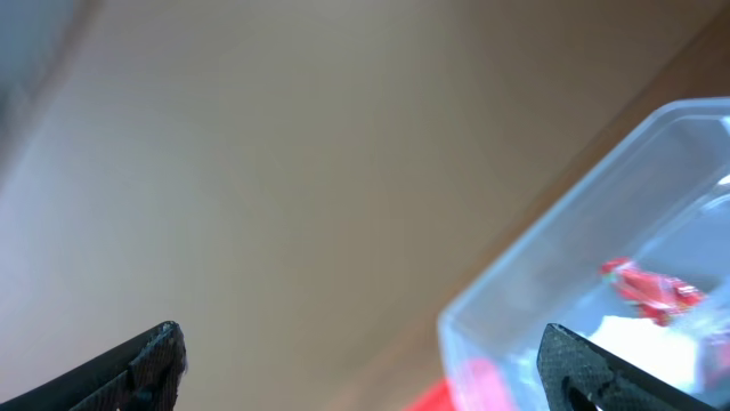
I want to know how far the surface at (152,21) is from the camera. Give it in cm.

The depth is 56 cm.

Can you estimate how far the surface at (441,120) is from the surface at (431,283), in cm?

They're about 29 cm apart.

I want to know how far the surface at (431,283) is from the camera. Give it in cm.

Close to 67 cm.

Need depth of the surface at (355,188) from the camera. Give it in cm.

It's 62 cm away.

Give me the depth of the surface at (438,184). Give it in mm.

About 617 mm.

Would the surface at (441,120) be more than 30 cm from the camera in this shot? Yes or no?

Yes.

